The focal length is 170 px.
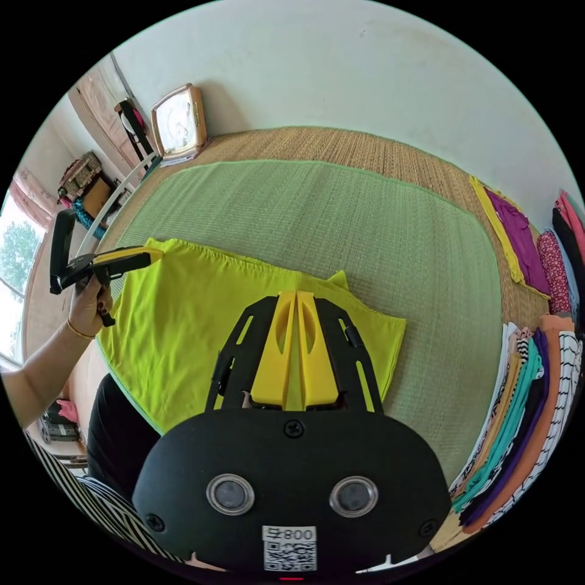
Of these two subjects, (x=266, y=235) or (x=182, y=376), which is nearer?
(x=182, y=376)

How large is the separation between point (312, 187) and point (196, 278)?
31.9cm

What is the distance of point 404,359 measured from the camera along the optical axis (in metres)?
0.213

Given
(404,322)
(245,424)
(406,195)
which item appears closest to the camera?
(245,424)

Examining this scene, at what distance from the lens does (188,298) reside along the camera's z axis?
292 millimetres

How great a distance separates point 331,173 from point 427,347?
1.396 ft

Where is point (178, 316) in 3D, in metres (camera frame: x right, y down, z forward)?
(-0.222, 0.038, 0.281)

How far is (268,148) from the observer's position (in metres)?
0.436

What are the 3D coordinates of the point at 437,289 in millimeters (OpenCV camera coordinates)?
(248, -11, 235)

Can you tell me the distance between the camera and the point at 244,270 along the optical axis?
294mm

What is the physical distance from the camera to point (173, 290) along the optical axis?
29.9 cm

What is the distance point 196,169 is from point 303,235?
1.827 ft

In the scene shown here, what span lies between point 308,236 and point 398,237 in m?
0.174

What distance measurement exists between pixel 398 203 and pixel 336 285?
0.852 feet

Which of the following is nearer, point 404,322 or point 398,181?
point 404,322

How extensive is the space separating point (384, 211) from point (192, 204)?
0.503 m

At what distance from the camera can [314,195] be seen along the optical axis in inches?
13.18

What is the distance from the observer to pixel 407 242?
27.2 cm

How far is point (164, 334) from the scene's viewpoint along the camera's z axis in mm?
274

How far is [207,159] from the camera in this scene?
487 mm

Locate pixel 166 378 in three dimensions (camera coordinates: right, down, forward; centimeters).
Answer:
(-24.0, 15.4, 24.4)

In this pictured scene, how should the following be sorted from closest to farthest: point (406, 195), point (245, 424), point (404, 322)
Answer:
point (245, 424) → point (404, 322) → point (406, 195)

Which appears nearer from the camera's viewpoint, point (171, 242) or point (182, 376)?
point (182, 376)
